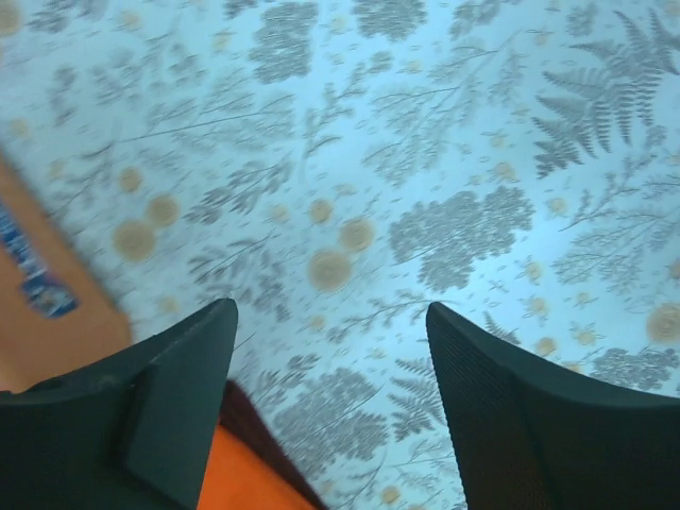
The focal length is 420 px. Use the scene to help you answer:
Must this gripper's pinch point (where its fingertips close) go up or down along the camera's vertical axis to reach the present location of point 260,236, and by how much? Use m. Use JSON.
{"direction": "up", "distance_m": 0.038}

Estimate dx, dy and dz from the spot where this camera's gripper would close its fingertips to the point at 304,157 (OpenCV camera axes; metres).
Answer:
(-0.023, -0.107, 0.217)

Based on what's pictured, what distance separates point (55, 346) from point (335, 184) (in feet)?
0.809

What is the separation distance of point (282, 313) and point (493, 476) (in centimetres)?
31.9

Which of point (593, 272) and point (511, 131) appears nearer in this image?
point (511, 131)

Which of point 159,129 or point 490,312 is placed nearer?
point 159,129

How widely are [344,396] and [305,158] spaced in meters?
0.232

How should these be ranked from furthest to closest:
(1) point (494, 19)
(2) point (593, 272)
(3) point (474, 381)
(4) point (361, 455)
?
(4) point (361, 455) > (2) point (593, 272) > (1) point (494, 19) > (3) point (474, 381)

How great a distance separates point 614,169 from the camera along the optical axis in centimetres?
36.5

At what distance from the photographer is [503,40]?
34.5cm

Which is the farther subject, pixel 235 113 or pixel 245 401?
pixel 245 401

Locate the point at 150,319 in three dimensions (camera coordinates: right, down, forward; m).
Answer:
(-0.174, 0.058, 0.399)

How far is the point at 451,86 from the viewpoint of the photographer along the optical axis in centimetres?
35.3

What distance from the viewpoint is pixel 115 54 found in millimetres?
352

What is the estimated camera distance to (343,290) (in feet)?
1.280

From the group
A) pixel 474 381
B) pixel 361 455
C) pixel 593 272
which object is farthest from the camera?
pixel 361 455

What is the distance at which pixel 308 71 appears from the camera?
0.352 meters

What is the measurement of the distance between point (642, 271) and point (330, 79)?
33.4 centimetres

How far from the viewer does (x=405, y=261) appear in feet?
1.259

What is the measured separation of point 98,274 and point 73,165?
10.2 cm

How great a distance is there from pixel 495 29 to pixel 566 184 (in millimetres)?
147

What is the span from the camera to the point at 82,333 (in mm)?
318

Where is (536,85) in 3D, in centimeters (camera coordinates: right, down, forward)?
(17.4, -14.8, 35.1)

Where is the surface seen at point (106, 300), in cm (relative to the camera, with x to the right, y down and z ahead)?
(-20.5, 3.8, 37.8)

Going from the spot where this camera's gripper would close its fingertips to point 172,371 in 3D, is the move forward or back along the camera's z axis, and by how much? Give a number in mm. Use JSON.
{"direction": "back", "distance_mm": 55}

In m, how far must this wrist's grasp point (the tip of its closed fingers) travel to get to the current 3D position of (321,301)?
0.244

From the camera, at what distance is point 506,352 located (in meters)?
0.096
